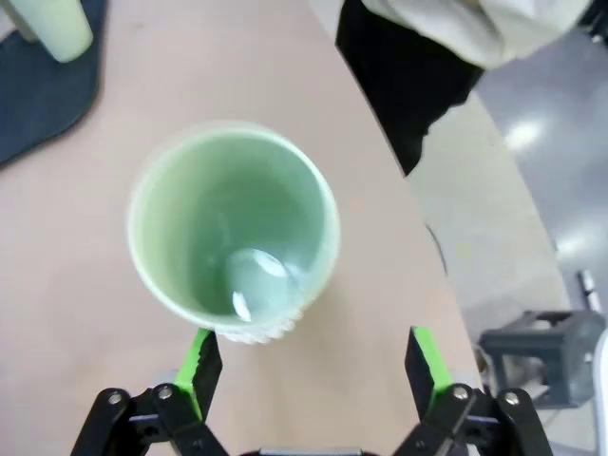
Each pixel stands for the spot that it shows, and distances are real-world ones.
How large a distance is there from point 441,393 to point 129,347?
273 millimetres

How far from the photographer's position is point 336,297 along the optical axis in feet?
0.931

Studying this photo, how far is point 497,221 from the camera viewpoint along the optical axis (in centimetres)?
118.3

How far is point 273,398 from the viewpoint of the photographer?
264 millimetres

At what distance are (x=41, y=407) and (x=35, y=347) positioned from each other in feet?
0.216

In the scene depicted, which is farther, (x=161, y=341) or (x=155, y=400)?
(x=161, y=341)

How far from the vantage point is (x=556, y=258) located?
112.1 cm

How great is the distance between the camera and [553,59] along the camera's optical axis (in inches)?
56.14

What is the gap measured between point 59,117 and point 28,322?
0.237 m

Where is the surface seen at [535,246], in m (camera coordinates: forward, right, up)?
(1.141, 0.958, -0.031)

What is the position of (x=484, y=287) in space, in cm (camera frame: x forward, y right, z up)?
(111.6, 69.3, -17.6)

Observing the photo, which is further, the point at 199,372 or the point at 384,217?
the point at 384,217

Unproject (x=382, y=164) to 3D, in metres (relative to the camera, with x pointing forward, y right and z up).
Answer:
(0.316, 0.084, 0.070)

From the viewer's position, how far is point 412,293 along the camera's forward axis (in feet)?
0.918

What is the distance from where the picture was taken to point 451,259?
1.153 m

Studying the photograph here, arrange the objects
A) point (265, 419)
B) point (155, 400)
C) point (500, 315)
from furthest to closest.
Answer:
point (500, 315) > point (265, 419) > point (155, 400)

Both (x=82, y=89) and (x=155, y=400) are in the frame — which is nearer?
(x=155, y=400)

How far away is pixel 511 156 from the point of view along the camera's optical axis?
127.2 cm

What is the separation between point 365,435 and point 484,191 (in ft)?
4.115

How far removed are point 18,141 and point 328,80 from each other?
38.1 centimetres

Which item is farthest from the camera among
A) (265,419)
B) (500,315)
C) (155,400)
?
(500,315)

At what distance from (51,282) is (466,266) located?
1.219 metres

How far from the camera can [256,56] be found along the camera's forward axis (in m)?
0.366
